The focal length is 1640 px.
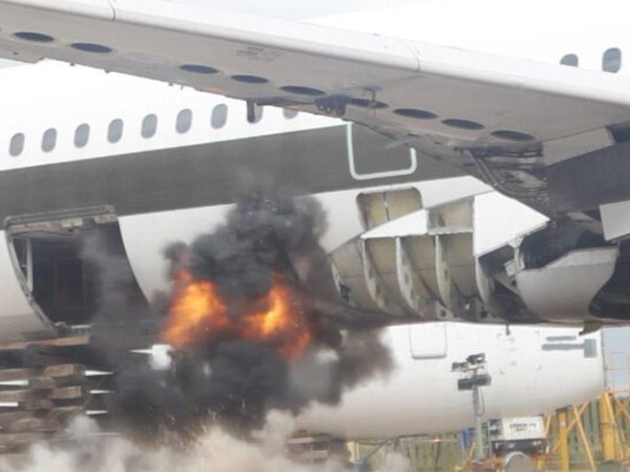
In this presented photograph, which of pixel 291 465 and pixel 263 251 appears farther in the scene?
pixel 291 465

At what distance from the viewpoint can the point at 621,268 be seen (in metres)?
17.0

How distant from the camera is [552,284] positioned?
17022 millimetres

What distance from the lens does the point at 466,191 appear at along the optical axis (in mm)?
17484

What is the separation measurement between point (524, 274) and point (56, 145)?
628 cm

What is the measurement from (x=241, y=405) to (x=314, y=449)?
8.61 meters

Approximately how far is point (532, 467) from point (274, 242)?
14.6m

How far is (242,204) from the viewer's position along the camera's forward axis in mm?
18559

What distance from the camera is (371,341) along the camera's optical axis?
67.0ft

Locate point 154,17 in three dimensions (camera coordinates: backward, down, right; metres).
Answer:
(-12.87, -1.72, -1.26)

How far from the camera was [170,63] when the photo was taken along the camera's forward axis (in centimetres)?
1392

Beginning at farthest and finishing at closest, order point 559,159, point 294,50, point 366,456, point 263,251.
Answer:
point 366,456, point 263,251, point 559,159, point 294,50

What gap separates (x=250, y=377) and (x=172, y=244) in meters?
1.83

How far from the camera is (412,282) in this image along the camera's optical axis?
59.8 ft

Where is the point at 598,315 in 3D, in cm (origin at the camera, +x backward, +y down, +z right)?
(-1761, 85, 301)

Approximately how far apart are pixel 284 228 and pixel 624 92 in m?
5.27

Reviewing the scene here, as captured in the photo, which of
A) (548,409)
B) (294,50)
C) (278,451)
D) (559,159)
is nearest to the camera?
(294,50)

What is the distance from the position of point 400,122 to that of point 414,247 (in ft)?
10.3

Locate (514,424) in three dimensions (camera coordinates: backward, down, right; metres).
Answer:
(-31.72, 3.61, 3.83)

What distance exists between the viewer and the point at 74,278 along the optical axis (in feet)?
70.5

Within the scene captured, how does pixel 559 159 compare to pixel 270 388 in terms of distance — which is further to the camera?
pixel 270 388

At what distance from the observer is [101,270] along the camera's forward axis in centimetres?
2049

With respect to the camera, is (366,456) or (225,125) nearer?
(225,125)
